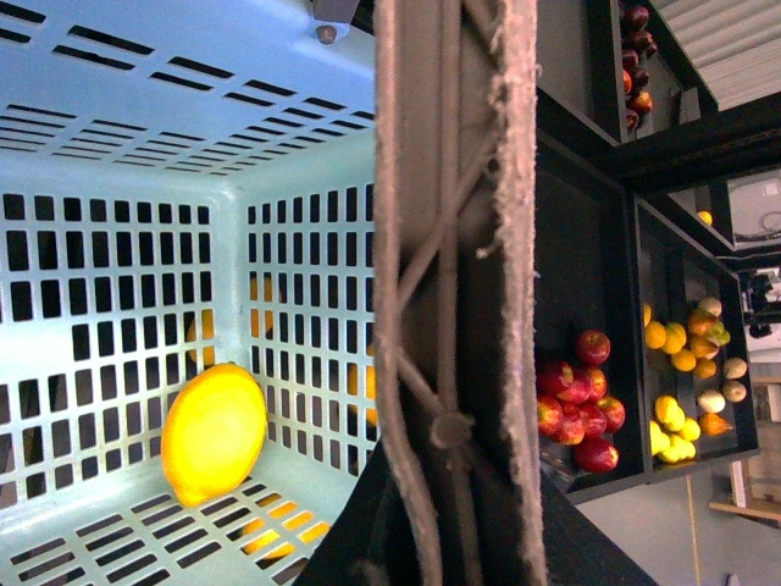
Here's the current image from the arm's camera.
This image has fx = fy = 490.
For a 0.13 m opening, is the lemon narrow enough?
yep
What's the real length of the lemon, longest dimension?
0.089 m
What's the as-the-crow-flies distance from the basket at (147, 110) to the lemon at (215, 434)?
0.193 m
